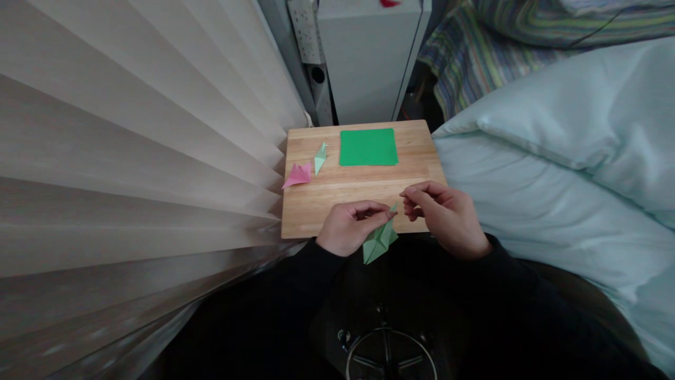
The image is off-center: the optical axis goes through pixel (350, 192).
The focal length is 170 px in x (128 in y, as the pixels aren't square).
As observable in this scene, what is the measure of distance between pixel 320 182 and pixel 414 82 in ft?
3.871

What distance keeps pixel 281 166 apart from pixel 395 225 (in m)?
0.369

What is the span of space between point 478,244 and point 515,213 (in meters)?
0.226

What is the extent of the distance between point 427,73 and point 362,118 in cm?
67.3

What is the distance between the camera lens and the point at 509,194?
32.6cm

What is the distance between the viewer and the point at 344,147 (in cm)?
45.6

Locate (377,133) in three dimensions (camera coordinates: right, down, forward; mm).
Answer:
(76, -219, 468)

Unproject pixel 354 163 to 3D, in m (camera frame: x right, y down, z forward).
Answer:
(0.010, -0.100, 0.436)

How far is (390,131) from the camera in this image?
471 millimetres

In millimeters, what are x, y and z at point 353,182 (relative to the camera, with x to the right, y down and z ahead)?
(8, -31, 418)

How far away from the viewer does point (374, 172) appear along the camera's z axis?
426 millimetres

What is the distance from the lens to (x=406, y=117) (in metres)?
0.982

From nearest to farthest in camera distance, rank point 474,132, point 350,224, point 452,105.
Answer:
point 350,224
point 474,132
point 452,105

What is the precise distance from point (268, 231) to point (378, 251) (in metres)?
0.321

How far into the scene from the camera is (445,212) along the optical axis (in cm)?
18.8

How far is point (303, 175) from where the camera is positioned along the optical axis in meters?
0.412

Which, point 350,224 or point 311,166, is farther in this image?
point 311,166

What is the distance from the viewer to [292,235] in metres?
0.371

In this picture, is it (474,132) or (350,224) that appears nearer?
(350,224)

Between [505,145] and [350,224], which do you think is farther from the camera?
[505,145]

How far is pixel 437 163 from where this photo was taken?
432 mm

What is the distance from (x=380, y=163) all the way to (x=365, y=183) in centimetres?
8.4

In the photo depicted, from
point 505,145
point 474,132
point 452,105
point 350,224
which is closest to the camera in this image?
point 350,224
